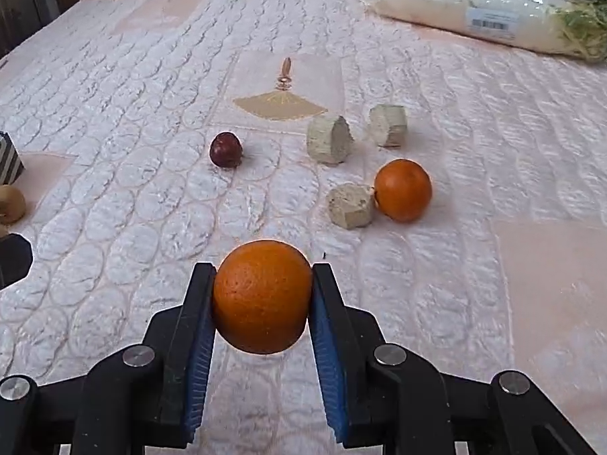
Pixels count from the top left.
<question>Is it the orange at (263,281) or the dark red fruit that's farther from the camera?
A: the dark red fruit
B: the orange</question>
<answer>A</answer>
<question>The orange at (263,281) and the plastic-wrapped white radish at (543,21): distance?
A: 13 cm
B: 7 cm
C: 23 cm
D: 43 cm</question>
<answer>D</answer>
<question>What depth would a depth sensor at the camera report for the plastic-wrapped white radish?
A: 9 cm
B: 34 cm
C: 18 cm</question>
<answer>B</answer>
